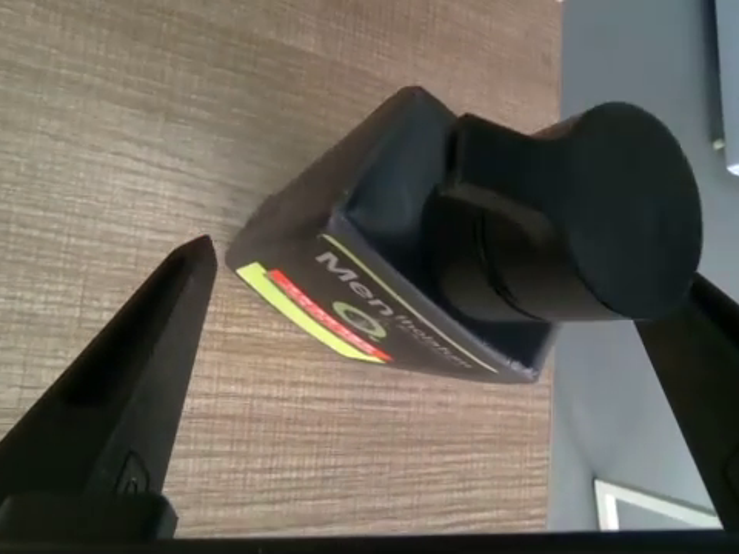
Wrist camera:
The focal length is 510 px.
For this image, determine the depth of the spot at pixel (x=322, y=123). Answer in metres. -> The spot at pixel (x=322, y=123) has a depth from the camera of 0.223 m.
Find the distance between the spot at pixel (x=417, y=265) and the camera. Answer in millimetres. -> Along the camera's viewing axis, the spot at pixel (x=417, y=265) is 111 mm out.
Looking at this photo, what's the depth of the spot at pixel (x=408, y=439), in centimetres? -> Measured from the camera, the spot at pixel (x=408, y=439) is 22.0 cm away.
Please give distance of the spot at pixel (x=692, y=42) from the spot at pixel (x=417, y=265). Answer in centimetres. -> distance from the spot at pixel (x=692, y=42) to the spot at pixel (x=417, y=265) is roughly 217.2 cm
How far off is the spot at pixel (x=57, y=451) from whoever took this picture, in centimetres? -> From the lens, the spot at pixel (x=57, y=451) is about 6.9 cm away.
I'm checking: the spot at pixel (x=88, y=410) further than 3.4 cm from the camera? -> yes
